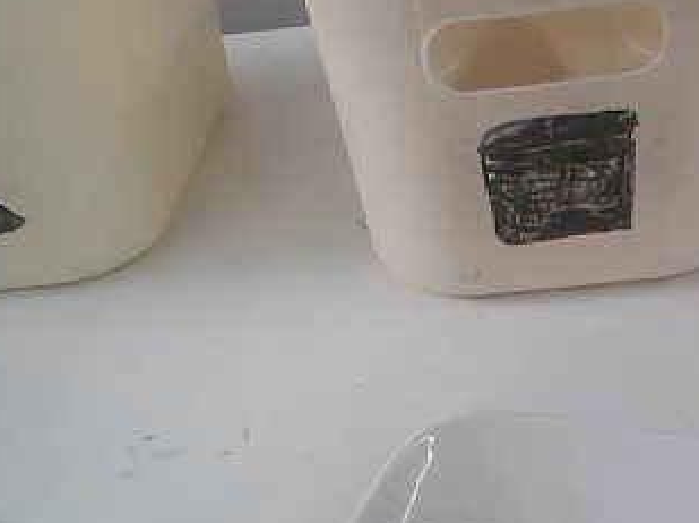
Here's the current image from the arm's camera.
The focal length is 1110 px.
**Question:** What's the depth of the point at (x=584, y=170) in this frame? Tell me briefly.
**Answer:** Roughly 412 mm.

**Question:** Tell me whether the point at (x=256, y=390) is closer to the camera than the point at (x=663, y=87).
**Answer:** no

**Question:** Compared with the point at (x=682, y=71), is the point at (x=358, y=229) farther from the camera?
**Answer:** yes

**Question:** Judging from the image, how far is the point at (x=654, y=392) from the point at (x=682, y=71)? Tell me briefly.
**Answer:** Roughly 114 mm in a straight line.

